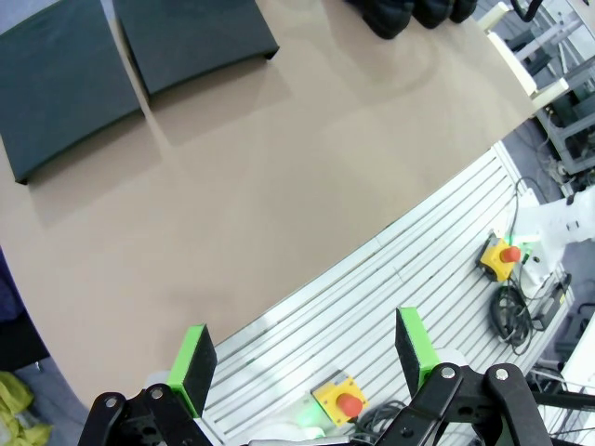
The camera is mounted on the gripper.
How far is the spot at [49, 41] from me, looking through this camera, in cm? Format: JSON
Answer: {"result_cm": 34.1}
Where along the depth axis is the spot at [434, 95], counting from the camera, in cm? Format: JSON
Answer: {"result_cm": 62.6}
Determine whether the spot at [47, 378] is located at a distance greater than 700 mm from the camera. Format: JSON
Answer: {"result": true}
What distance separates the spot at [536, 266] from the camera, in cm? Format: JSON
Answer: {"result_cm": 73.3}
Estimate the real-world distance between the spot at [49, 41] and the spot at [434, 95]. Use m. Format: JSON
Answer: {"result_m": 0.713}
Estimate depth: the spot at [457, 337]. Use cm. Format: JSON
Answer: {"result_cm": 69.4}
